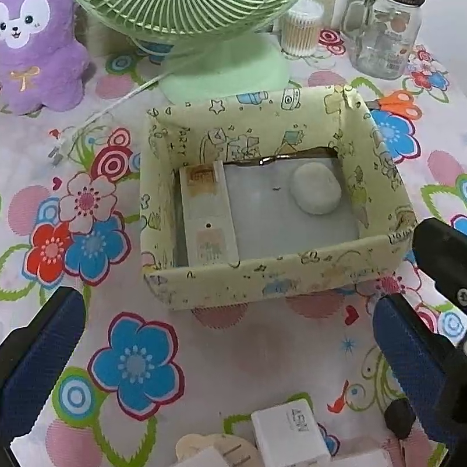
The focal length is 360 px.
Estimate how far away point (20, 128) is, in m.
0.434
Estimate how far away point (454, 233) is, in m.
0.095
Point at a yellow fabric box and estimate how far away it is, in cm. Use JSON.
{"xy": [276, 191], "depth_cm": 35.8}
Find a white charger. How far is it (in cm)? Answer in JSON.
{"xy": [290, 435], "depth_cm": 21.2}
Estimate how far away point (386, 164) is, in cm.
26.5
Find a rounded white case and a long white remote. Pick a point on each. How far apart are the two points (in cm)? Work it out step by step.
Rounded white case: pixel (317, 188), depth: about 33.6 cm
Long white remote: pixel (209, 214), depth: about 32.3 cm
Gap across the image: about 10.5 cm
Depth gap = 33.6 - 32.3 = 1.3 cm
Total distance = sqrt(gap across the image^2 + depth gap^2) = sqrt(10.5^2 + 1.3^2) = 10.6 cm
